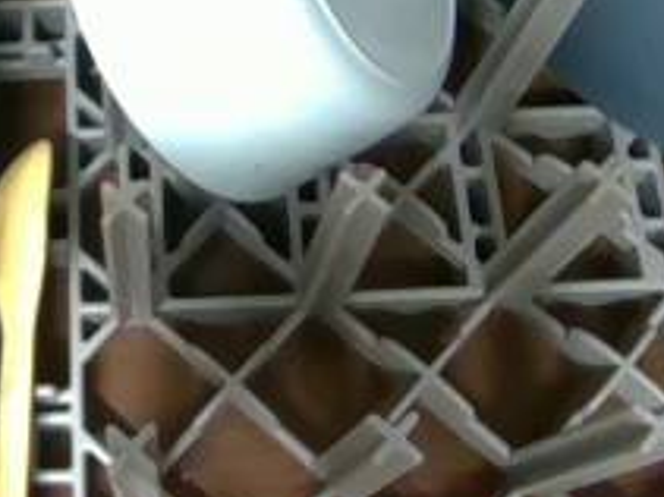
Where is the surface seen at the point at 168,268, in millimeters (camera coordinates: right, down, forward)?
(-47, 6, 291)

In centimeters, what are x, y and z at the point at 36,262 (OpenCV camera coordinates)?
(-8.0, 0.4, 26.8)

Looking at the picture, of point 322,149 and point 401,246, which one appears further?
point 401,246

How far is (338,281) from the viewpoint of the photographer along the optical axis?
26.8 cm

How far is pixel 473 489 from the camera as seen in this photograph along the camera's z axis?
30.0 centimetres

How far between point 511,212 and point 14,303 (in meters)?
0.150

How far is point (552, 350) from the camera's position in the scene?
317 millimetres

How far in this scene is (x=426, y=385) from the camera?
283 mm

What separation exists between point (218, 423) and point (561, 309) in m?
0.105

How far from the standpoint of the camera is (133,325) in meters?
0.296

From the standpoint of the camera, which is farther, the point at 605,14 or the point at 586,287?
the point at 586,287

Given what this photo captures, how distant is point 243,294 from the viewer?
0.300 meters

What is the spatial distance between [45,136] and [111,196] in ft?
0.121

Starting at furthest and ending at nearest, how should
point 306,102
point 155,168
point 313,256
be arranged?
point 155,168
point 313,256
point 306,102

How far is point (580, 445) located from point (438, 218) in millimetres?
71

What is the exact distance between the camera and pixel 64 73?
1.013 feet

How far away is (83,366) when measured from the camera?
0.915ft

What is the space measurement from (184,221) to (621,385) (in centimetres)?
12.8

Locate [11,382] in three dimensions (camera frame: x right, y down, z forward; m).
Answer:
(-0.085, 0.036, 0.263)

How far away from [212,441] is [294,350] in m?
0.036

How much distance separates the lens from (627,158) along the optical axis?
0.323m

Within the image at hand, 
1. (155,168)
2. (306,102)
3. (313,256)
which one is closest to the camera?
(306,102)

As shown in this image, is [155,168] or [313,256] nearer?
[313,256]
